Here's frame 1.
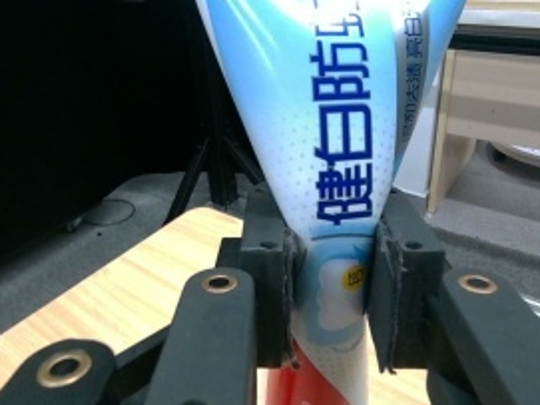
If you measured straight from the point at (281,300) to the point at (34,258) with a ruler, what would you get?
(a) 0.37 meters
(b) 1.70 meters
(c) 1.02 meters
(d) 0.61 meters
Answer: (b) 1.70 meters
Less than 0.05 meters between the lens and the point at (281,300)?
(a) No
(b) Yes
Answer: (a) No
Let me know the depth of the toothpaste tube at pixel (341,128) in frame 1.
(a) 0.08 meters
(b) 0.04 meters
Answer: (a) 0.08 meters
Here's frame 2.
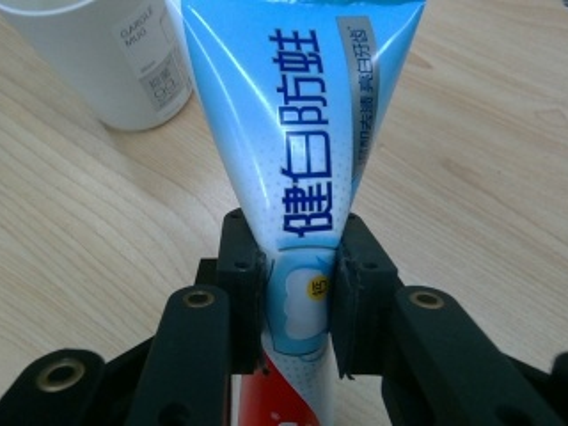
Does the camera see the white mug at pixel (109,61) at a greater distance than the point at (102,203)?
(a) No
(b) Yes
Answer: (a) No
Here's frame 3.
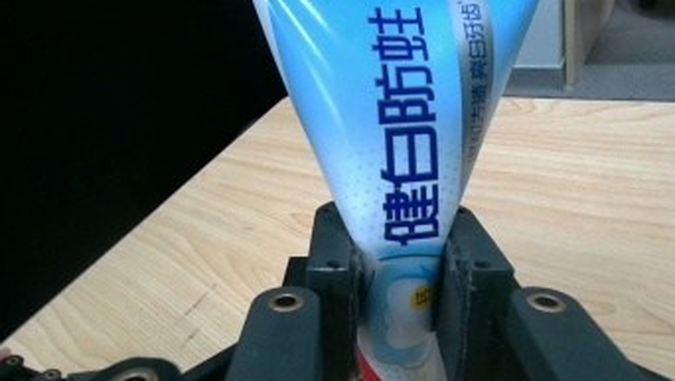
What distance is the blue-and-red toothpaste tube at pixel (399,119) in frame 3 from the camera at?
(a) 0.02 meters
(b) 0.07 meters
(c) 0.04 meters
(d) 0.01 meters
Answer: (b) 0.07 meters
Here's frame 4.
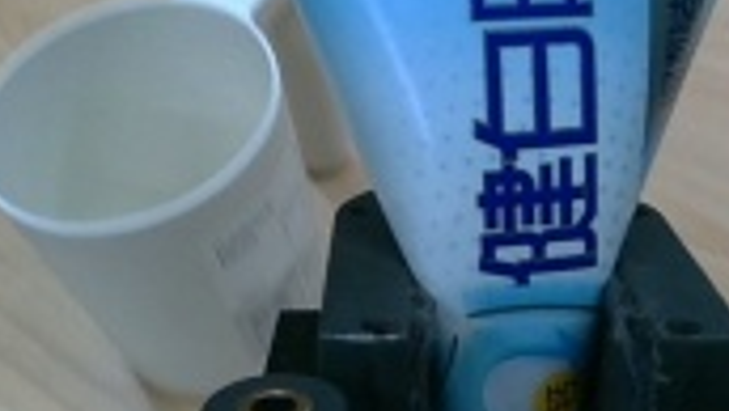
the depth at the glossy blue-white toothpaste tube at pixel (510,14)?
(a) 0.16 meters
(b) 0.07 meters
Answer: (b) 0.07 meters
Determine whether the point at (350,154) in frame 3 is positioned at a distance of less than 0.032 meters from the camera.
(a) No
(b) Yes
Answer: (a) No
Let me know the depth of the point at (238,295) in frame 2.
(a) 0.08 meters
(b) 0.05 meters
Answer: (a) 0.08 meters
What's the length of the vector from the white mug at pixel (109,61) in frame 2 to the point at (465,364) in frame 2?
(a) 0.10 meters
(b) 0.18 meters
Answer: (b) 0.18 meters
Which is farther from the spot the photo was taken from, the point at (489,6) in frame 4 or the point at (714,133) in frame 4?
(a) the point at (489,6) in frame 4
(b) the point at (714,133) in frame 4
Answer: (b) the point at (714,133) in frame 4
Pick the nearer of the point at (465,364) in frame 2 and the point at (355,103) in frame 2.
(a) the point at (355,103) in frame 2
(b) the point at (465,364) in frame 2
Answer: (b) the point at (465,364) in frame 2
